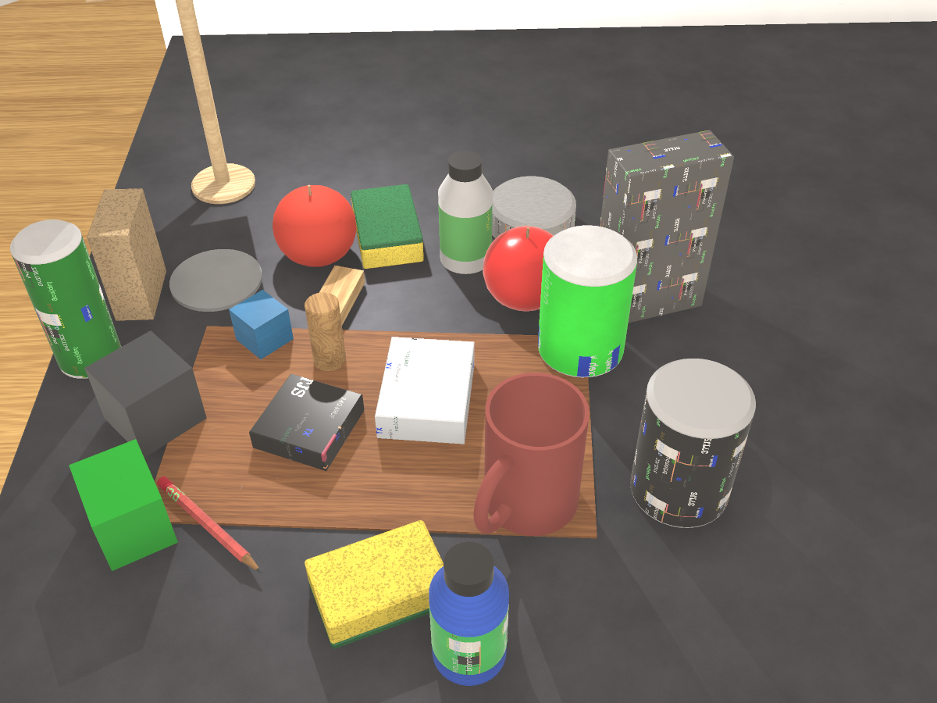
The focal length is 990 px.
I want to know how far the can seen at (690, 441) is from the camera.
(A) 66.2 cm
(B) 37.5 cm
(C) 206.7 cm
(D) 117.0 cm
A
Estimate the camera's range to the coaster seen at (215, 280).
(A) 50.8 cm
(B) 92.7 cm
B
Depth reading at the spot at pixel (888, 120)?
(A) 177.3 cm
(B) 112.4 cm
B
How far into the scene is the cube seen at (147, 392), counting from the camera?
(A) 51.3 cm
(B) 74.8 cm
B
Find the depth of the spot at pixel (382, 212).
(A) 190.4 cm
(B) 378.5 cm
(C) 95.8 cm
C
